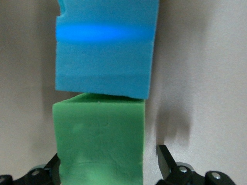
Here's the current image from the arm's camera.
1. Need the farther of the spot at 116,101 and the spot at 26,37 from the camera.
spot at 26,37
2. Checking: how far is the blue block @ 106,46 from my camera right now? [centimetres] Round it.
9
3. Now find how far the blue block @ 106,46 is from the green block @ 99,135. [centimetres] Round it.
5
4. Would you say the green block @ 99,135 sits under 6.6 centimeters away from the camera? Yes or no?
No
5. Tell me which of the spot at 13,171 and the spot at 118,96 is more distant from the lens.
spot at 13,171
6. Say the depth of the spot at 108,62. [centimetres] Round it.
9
